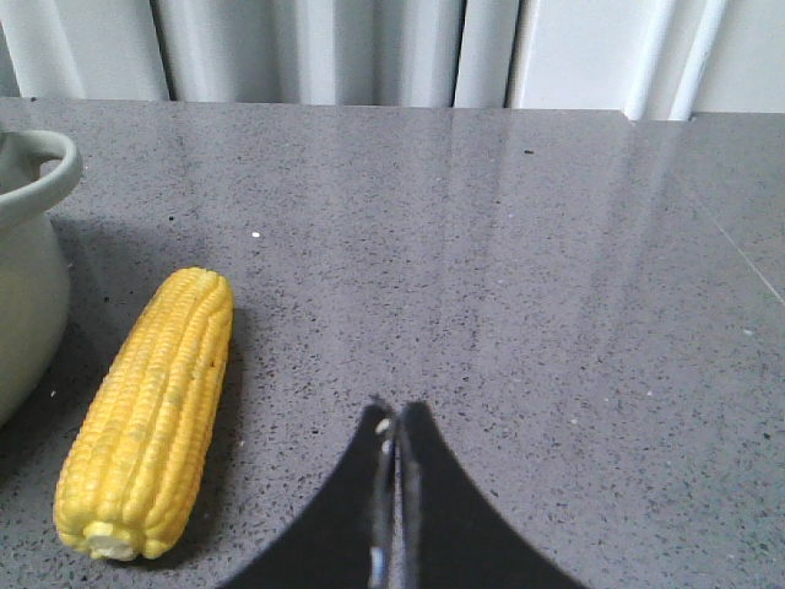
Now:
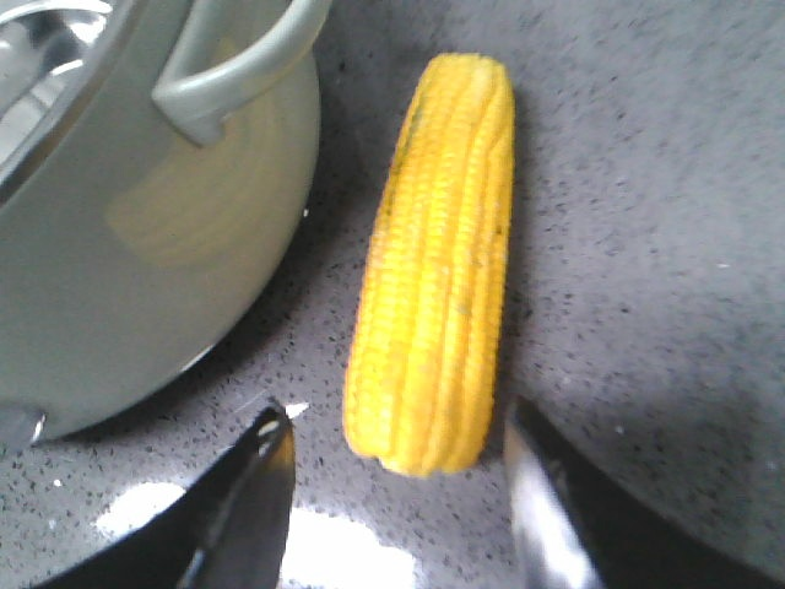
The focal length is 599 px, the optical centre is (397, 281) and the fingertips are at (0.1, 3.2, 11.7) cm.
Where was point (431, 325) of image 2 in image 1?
[146, 410]
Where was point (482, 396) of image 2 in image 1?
[186, 471]
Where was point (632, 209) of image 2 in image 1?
[320, 370]
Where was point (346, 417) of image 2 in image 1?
[57, 495]
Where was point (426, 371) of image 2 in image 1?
[135, 436]
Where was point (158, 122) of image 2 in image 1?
out of view
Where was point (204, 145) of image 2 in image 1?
out of view
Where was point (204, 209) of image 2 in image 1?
out of view
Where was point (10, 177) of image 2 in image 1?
out of view
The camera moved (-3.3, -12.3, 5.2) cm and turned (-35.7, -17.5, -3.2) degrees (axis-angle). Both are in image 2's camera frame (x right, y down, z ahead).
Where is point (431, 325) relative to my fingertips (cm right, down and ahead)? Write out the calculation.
In image 1: (146, 410)
Lens distortion: small
Without the rotation = (146, 410) rotated by (35.7, 17.5, 3.2) degrees = (342, 12)
Shift in y = 12 - 325 = -313 px
Pixels from centre = 12 - 281 = -269 px
Depth = (focal length * move down - pixels from centre * move ahead) / shift = (599 * (-12.3) - (-269) * 5.2) / (-313) = (-7367.7 - (-1398.8)) / (-313) = -5968.9 / (-313) = 19.1 cm
Right of the camera = (x - centre x) * depth / focal length = (431 - 397) * 19.1 / 599 = 1.1 cm
Down from the camera = (y - centre y) * depth / focal length = (325 - 281) * 19.1 / 599 = 1.4 cm
Offset = (right, down, depth) - fingertips = (1.1, 1.4, 19.1) - (0.1, 3.2, 11.7) = (1.0, -1.8, 7.4) cm
Between the fingers? no
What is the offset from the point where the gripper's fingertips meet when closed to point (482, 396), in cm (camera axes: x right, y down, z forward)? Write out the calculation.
In image 1: (186, 471)
Lens distortion: small
Without the rotation = (186, 471) rotated by (35.7, 17.5, 3.2) degrees = (383, 76)
Shift in y = 76 - 396 = -320 px
Pixels from centre = 76 - 281 = -205 px
Depth = (focal length * move down - pixels from centre * move ahead) / shift = (599 * (-12.3) - (-205) * 5.2) / (-320) = (-7367.7 - (-1066)) / (-320) = -6301.7 / (-320) = 19.7 cm
Right of the camera = (x - centre x) * depth / focal length = (482 - 397) * 19.7 / 599 = 2.8 cm
Down from the camera = (y - centre y) * depth / focal length = (396 - 281) * 19.7 / 599 = 3.8 cm
Offset = (right, down, depth) - fingertips = (2.8, 3.8, 19.7) - (0.1, 3.2, 11.7) = (2.7, 0.6, 8.0) cm
Between the fingers? no
